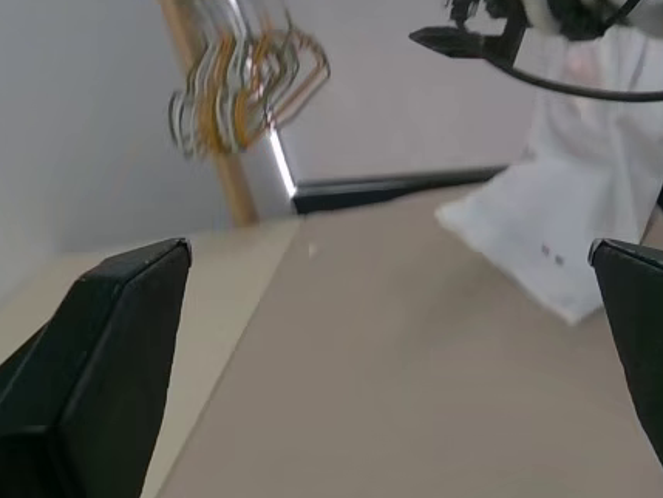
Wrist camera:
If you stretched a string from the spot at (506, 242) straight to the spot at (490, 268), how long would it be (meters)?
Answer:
About 0.035 m apart.
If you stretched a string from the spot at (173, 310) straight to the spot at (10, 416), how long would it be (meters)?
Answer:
About 0.036 m apart.
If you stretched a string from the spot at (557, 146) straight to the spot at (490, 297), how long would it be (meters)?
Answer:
About 0.184 m apart.
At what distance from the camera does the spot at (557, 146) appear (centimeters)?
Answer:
Around 57.8 cm.
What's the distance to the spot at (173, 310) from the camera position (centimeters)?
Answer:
Somewhere near 9.5 cm.
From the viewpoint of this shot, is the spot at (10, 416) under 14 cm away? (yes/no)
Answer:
yes
